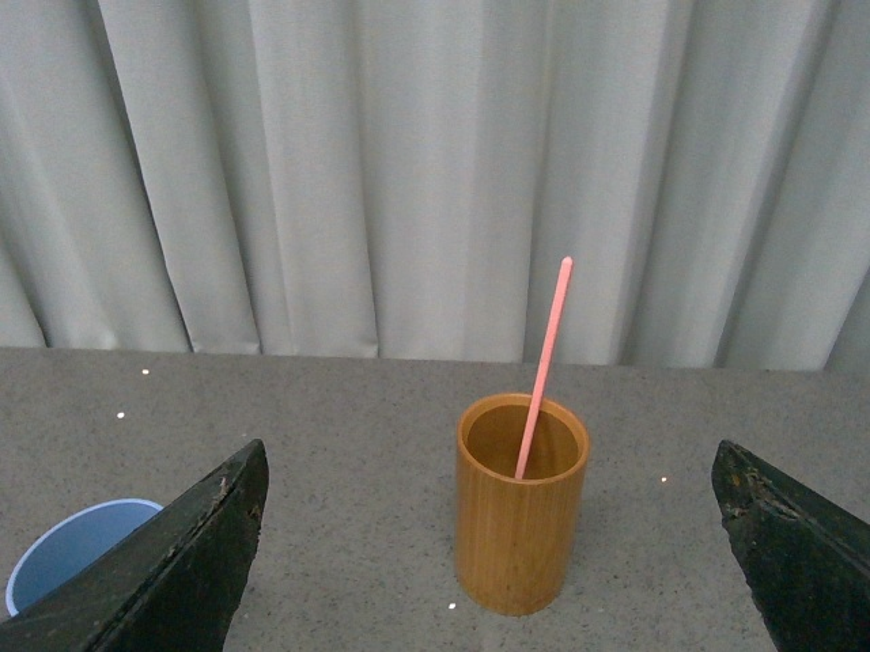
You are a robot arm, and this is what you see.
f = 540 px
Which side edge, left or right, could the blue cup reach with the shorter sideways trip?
left
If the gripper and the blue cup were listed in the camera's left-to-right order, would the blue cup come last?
no
